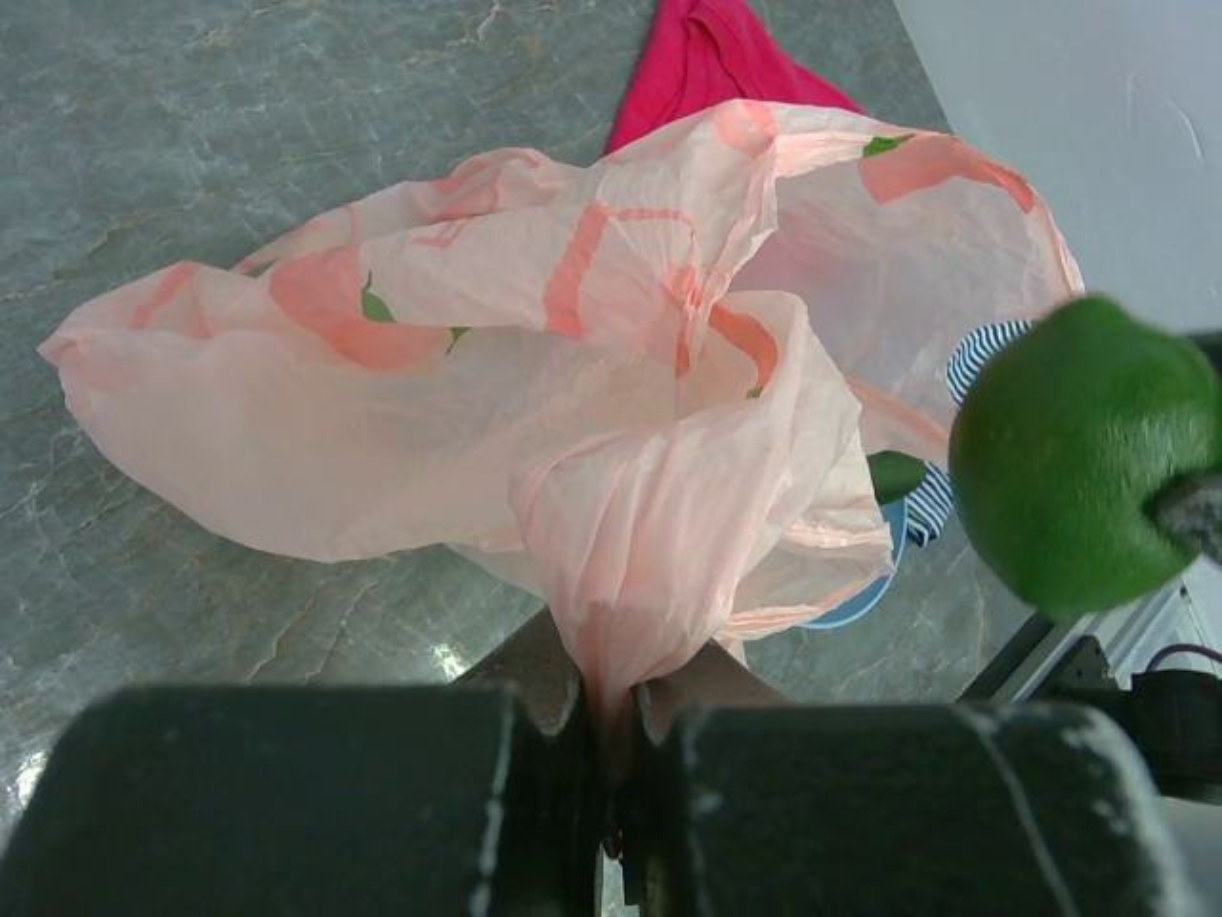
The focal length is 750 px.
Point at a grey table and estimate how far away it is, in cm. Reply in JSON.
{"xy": [251, 115], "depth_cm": 39.2}
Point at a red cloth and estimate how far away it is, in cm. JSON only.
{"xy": [718, 58], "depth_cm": 56.6}
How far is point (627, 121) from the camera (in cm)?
52.1
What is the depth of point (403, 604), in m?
0.380
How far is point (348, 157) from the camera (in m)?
0.416
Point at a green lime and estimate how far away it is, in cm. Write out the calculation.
Pixel: (1081, 459)
Opposite edges: (1085, 298), (1085, 612)
Size in the image = 612 - 298 = 314 px
Actual size ≈ 8.1 cm
Distance from the camera = focal length · actual size / size in the image = 750 · 8.1 / 314 = 19.3 cm
